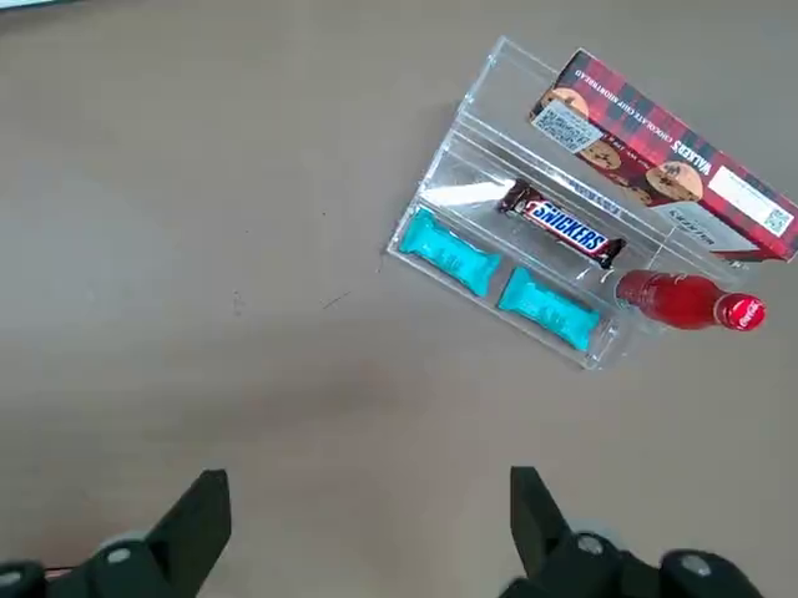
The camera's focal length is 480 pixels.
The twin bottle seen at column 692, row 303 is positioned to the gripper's right.
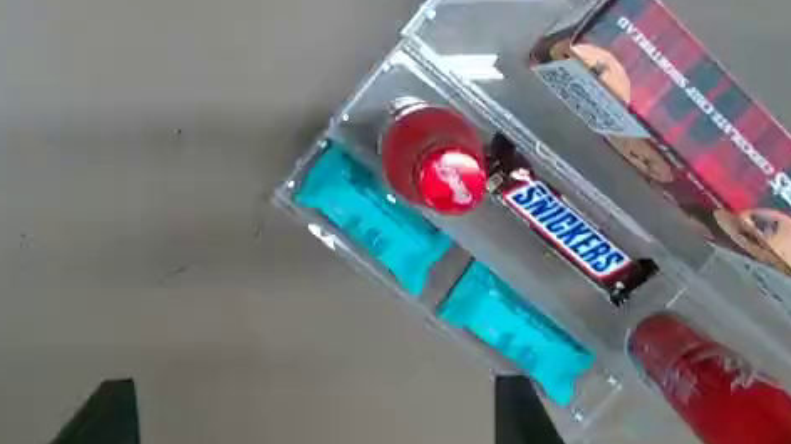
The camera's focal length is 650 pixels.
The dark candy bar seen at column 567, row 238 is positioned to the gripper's right.
